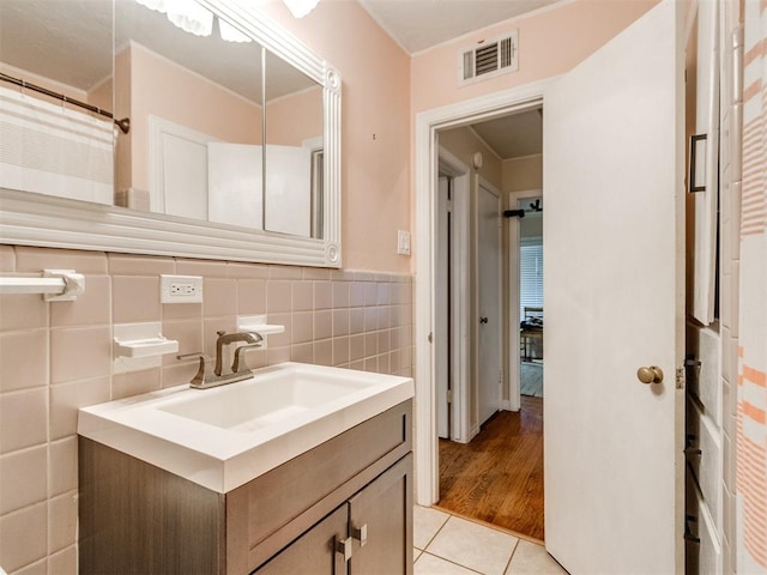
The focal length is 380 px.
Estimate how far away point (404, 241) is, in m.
1.979
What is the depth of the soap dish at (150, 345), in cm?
86.0
